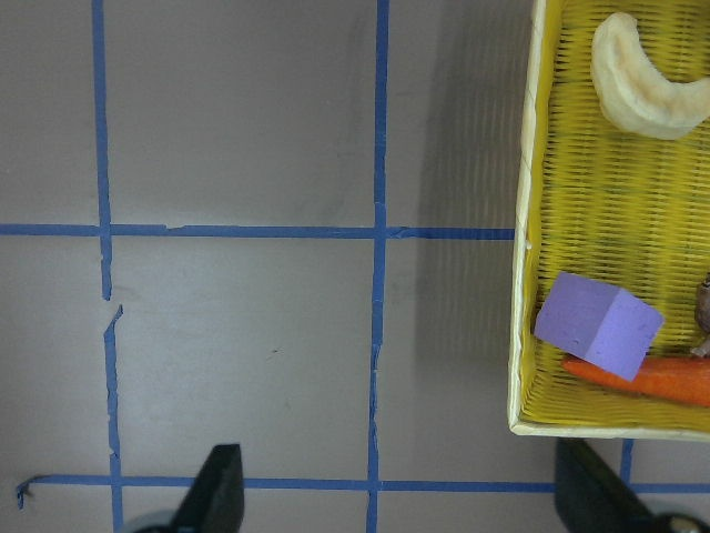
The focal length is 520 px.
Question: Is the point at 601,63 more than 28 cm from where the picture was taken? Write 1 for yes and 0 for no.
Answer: 1

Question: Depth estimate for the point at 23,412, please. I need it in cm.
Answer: 48.3 cm

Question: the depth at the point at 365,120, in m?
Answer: 0.444 m

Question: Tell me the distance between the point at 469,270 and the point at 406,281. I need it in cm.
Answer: 5.7 cm

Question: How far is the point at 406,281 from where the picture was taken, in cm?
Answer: 46.1 cm

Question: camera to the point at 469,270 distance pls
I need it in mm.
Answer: 459 mm

